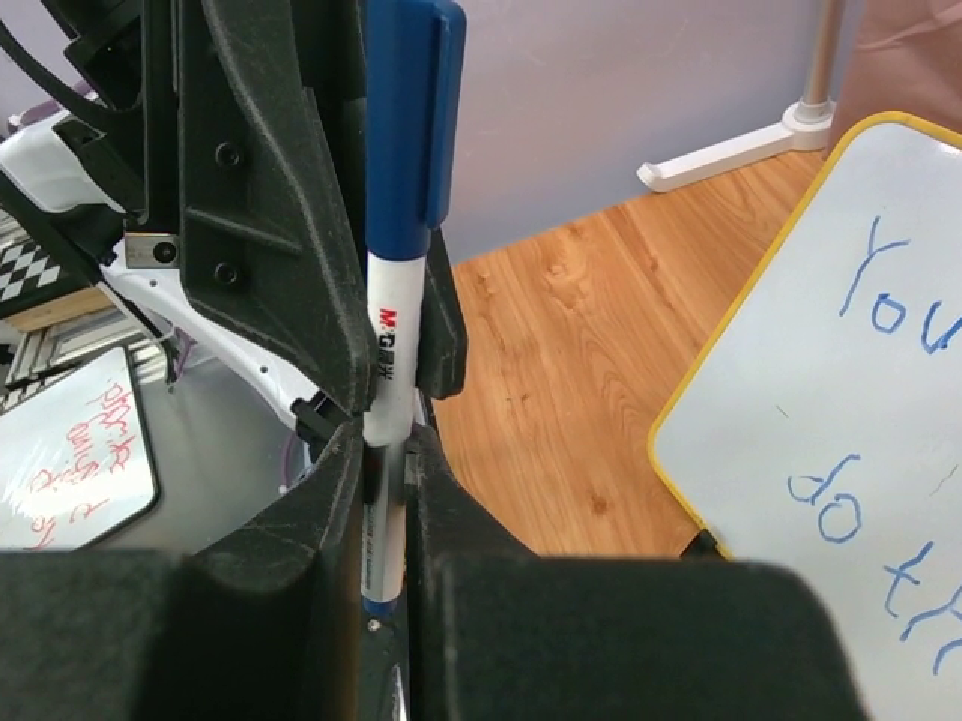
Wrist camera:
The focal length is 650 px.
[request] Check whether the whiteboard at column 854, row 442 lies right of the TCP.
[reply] yes
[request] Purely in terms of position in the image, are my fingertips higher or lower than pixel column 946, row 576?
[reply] higher
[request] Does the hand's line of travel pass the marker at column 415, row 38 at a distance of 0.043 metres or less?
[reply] no
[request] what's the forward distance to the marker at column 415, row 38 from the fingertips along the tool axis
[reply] ~0.9 centimetres
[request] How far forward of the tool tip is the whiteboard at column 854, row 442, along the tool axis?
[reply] ~11.7 centimetres
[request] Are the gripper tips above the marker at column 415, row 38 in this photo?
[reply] no
